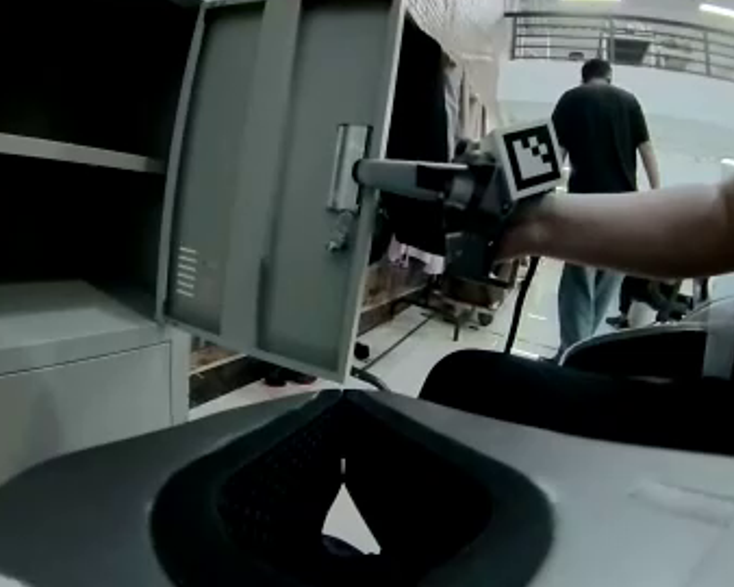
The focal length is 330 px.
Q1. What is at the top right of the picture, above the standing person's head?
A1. A metal railing

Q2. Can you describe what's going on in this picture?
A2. An arm reaches in from the right with a black device bearing a square marker, held at the open door of a grey metal cabinet, while a person in a black shirt stands in the background facing away.

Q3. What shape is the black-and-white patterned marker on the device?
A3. Square

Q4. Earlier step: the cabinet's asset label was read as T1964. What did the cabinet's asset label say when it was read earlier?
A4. T1964

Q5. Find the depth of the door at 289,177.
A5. 32.7 centimetres

